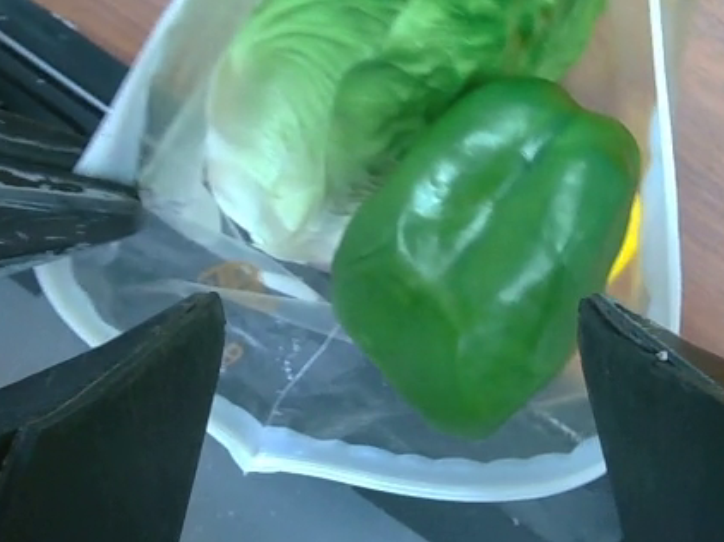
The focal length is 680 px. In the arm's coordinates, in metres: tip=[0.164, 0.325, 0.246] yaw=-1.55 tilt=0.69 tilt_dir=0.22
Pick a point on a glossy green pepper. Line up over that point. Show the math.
Glossy green pepper: at (467, 263)
Spot straight below the gripper: (413, 278)
Gap right in the image ≈ 0.014 m
Gap up in the image ≈ 0.005 m
Image right, in the arm's axes = (cos(yaw), sin(yaw)) = (cos(-1.55), sin(-1.55)) = (0.021, -1.000)
Image up, in the arm's axes = (-sin(yaw), cos(yaw)) = (1.000, 0.021)
Move = gap right * image right + gap up * image up = 0.014 * (0.021, -1.000) + 0.005 * (1.000, 0.021) = (0.005, -0.014) m
Target = tip + move = (0.164, 0.325) + (0.005, -0.014) = (0.169, 0.311) m
Length of the move = sqrt(0.005^2 + (-0.014)^2) = 0.015 m
Lined up before the move (within 0.02 m)? 0.015 < 0.02, so yes
